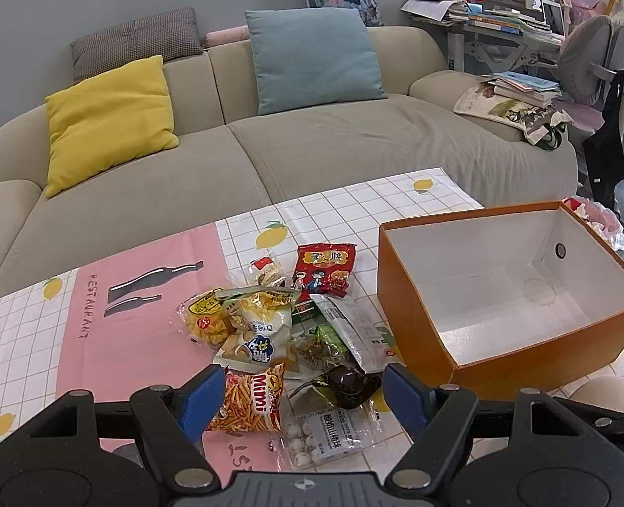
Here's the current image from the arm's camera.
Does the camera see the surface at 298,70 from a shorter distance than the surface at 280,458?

No.

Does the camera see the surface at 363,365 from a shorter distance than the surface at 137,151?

Yes.

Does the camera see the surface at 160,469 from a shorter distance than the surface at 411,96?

Yes.

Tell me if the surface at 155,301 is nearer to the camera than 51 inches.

Yes.

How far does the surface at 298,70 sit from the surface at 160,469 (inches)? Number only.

50.2

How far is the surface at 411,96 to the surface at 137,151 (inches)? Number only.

41.5

